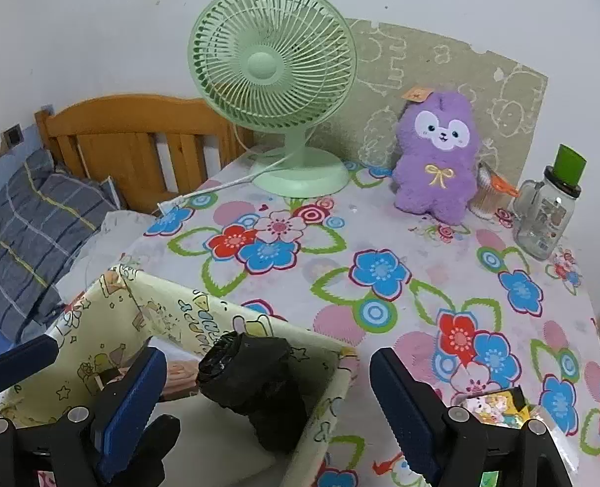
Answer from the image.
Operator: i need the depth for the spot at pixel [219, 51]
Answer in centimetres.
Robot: Approx. 31.4 centimetres.
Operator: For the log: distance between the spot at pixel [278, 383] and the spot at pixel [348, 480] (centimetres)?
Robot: Approx. 11.1 centimetres.
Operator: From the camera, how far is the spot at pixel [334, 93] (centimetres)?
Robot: Approx. 34.9 centimetres.
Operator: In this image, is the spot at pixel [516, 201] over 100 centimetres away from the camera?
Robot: No.
